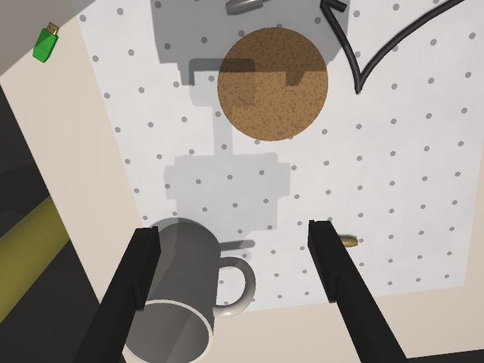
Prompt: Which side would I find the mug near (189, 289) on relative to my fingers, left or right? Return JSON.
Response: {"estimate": "left"}

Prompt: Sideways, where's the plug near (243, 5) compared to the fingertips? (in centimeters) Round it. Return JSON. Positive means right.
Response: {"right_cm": 1}

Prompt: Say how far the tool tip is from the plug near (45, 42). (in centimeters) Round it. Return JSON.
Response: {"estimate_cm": 25}

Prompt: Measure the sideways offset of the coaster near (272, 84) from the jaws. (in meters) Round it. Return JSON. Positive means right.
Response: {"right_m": 0.04}

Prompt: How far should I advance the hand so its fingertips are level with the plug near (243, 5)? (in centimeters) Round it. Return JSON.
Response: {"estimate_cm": 18}

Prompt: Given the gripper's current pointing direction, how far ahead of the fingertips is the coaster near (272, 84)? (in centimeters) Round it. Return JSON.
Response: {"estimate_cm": 18}

